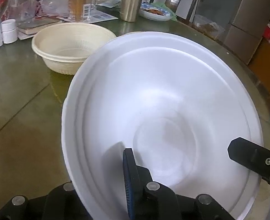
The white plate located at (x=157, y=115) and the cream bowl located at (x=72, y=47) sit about 25 cm from each other.
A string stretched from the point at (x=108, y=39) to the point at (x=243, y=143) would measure 26 cm.
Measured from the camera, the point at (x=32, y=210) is 6 cm away.
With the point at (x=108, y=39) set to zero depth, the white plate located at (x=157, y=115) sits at -14 cm.
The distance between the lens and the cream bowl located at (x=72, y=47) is 30 cm.
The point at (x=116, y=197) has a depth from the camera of 10 cm.
